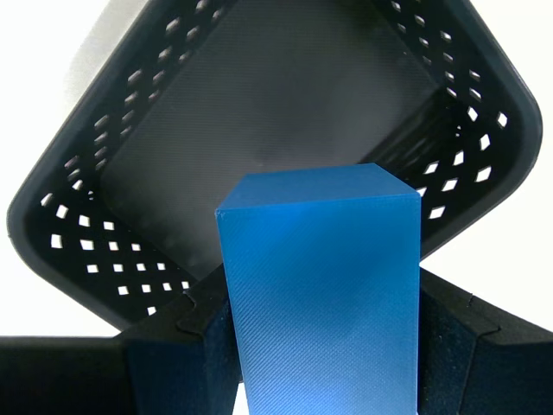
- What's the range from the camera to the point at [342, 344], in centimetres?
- 7.3 centimetres.
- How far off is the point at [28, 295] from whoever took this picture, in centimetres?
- 21.0 centimetres.
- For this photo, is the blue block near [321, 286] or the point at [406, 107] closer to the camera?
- The blue block near [321, 286].
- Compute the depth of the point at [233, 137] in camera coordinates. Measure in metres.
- 0.172 metres.
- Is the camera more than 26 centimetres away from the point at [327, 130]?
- No.
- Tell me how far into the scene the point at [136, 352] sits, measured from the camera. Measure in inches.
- 1.4 inches.
